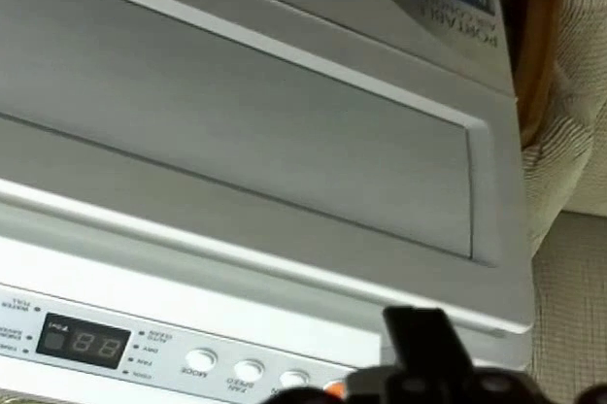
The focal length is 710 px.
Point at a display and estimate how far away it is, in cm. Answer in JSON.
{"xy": [84, 342], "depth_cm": 34.5}
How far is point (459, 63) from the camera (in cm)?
45.6
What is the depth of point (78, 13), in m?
0.353
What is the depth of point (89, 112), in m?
0.331
